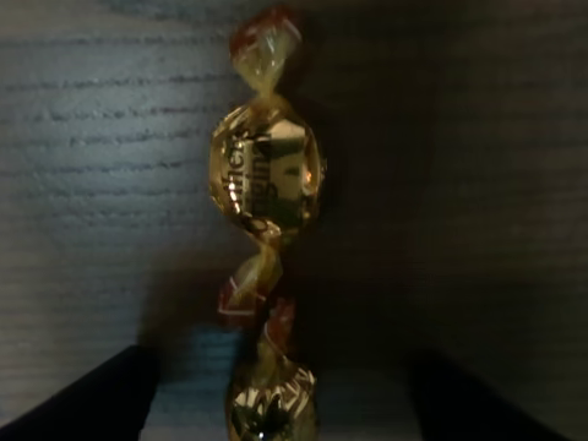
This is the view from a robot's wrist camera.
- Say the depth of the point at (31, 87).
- about 79 mm
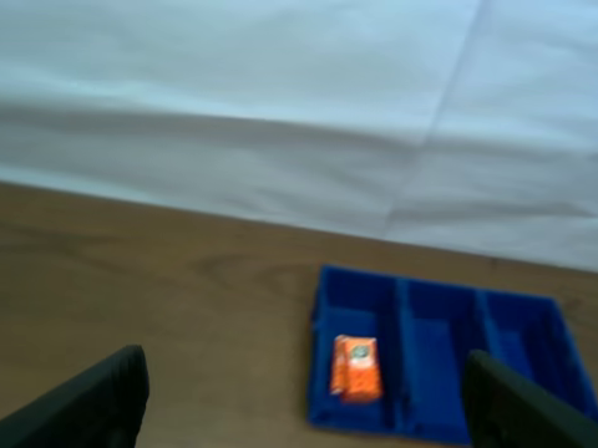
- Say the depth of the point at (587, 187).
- about 536 mm
